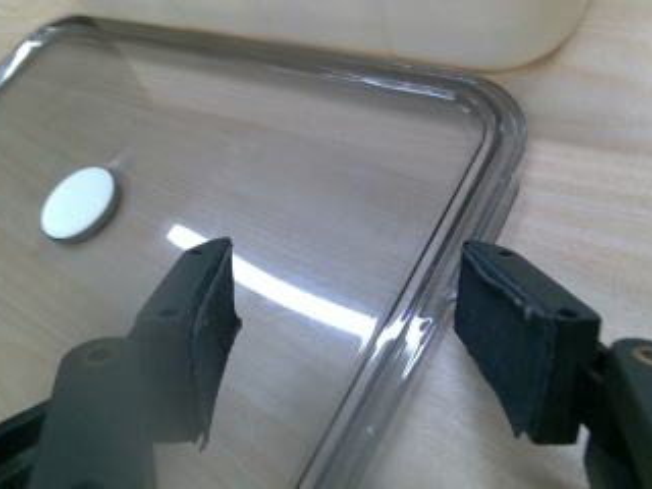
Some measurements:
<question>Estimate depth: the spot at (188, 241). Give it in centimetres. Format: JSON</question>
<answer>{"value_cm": 15.8}</answer>
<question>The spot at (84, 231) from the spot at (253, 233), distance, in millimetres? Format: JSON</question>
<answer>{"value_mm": 76}</answer>
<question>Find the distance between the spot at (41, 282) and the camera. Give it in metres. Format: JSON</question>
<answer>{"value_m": 0.170}</answer>
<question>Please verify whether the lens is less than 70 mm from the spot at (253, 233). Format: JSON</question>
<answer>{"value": false}</answer>
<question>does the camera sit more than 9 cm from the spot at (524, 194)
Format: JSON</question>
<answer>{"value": true}</answer>
